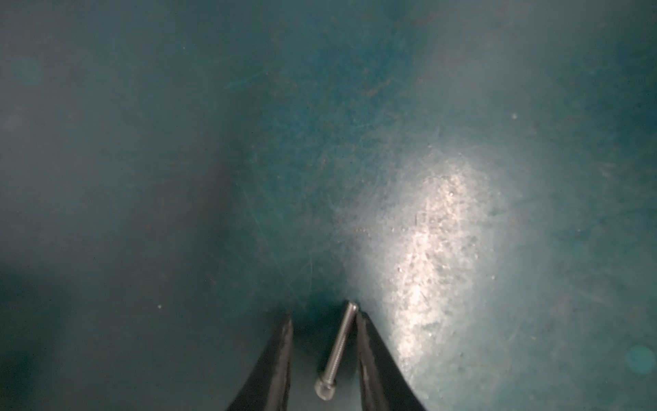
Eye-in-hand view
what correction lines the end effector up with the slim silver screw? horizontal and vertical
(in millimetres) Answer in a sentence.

To line the gripper up with the slim silver screw, it should move 1 mm to the right and 18 mm down.

